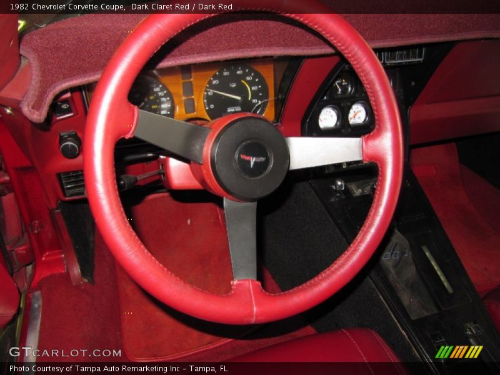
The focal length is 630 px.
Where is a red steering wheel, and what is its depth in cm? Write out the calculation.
Position in the image: (234, 172)
Edges: (84, 162), (399, 187)
Span in pixels = sqrt((399 - 84)^2 + (187 - 162)^2) = 316 px
Actual span: about 39.5 cm
Distance = focal length * actual span / span in pixels = 630 * 39.5 / 316 = 78.8 cm
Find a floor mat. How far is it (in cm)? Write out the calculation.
Position in the image: (196, 266)
Edges: (162, 193), (204, 360)
Span in pixels = sqrt((204 - 162)^2 + (360 - 193)^2) = 172 px
Actual span: about 34.0 cm
Distance = focal length * actual span / span in pixels = 630 * 34.0 / 172 = 124.5 cm
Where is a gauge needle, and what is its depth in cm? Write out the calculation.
Position in the image: (225, 94)
Edges: (207, 89), (240, 99)
Span in pixels = sqrt((240 - 207)^2 + (99 - 89)^2) = 34 px
Actual span: about 5.6 cm
Distance = focal length * actual span / span in pixels = 630 * 5.6 / 34 = 103.8 cm
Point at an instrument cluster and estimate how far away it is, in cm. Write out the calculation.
Position in the image: (207, 90)
Edges: (89, 96), (273, 87)
Span in pixels = sqrt((273 - 89)^2 + (96 - 87)^2) = 184 px
Actual span: about 28.8 cm
Distance = focal length * actual span / span in pixels = 630 * 28.8 / 184 = 98.6 cm
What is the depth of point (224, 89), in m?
0.988
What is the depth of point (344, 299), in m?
1.071
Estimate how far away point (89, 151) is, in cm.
71.1
